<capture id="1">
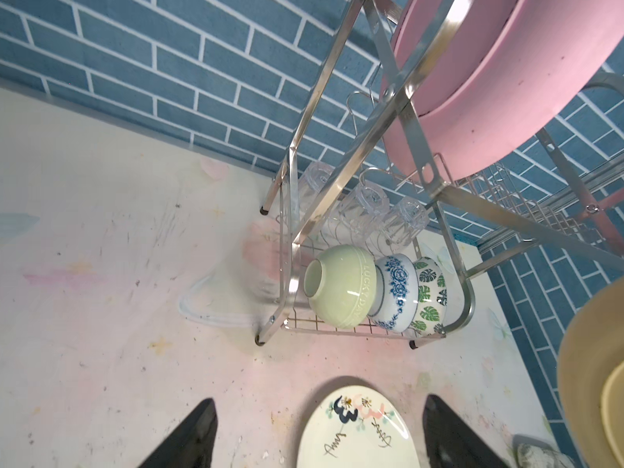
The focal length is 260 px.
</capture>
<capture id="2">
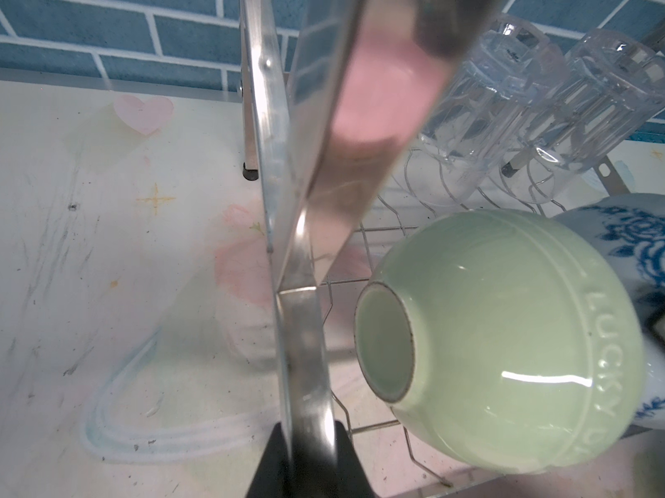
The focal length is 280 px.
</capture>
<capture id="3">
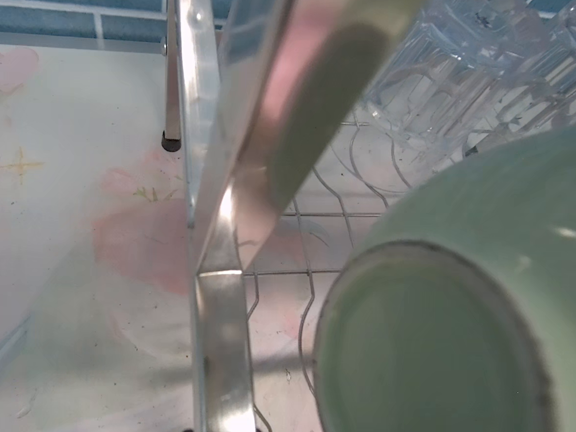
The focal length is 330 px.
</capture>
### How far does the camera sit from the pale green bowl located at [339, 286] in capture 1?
0.328 m.

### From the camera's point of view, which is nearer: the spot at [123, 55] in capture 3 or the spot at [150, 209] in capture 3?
The spot at [150, 209] in capture 3.

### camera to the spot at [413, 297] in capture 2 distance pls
0.112 m.

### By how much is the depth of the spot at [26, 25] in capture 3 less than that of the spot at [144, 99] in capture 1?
0.198 m.

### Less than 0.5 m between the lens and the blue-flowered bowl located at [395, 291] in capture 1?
Yes.

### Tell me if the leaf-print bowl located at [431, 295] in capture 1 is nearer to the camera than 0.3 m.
No.

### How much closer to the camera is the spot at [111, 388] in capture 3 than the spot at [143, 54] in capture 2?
0.109 m.

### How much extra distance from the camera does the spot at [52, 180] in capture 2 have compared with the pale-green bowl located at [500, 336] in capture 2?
0.118 m.

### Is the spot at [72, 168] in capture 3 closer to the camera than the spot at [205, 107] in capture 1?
Yes.

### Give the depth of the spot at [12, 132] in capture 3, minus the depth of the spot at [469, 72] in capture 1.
0.060 m.

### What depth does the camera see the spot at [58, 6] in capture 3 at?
0.281 m.

